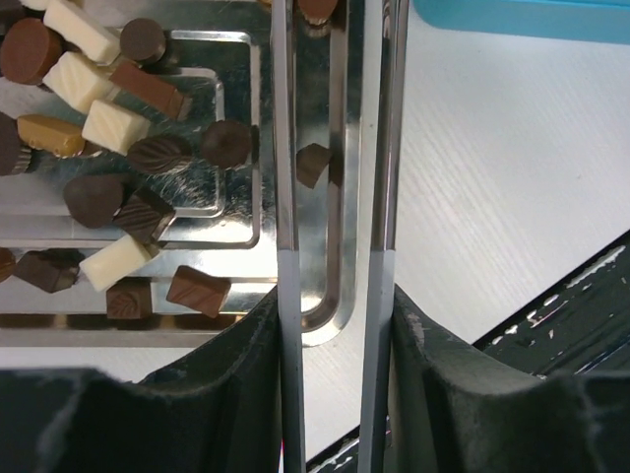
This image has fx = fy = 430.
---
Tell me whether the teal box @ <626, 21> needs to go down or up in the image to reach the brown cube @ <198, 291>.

down

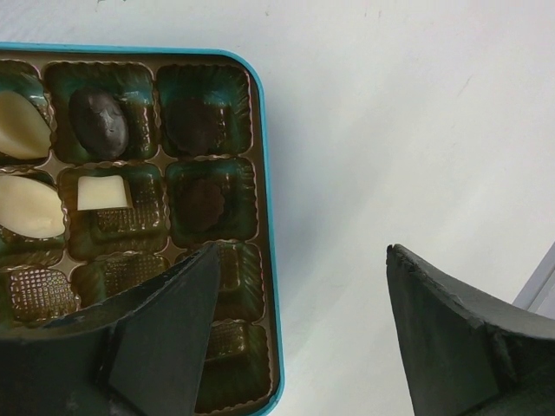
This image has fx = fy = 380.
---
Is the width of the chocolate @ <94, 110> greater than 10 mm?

yes

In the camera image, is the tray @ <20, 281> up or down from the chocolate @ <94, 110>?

down

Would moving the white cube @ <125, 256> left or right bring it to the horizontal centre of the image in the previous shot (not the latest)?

right

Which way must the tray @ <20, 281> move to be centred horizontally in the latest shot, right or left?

right

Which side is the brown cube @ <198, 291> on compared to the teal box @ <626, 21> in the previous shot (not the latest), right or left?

left

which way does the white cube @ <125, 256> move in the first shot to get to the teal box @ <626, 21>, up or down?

up

